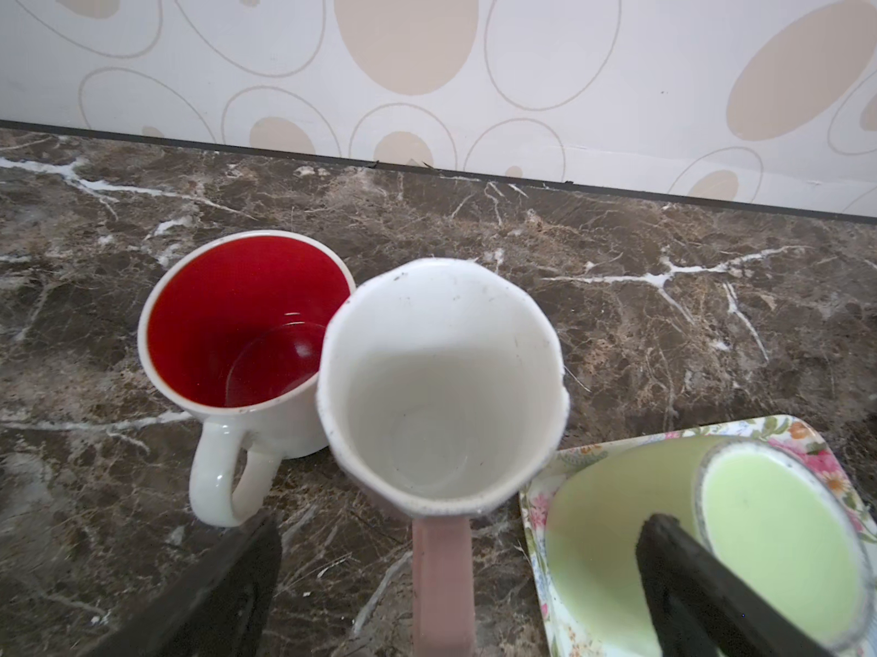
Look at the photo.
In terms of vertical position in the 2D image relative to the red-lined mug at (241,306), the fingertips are further down.
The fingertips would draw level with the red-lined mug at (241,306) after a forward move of 11.4 cm.
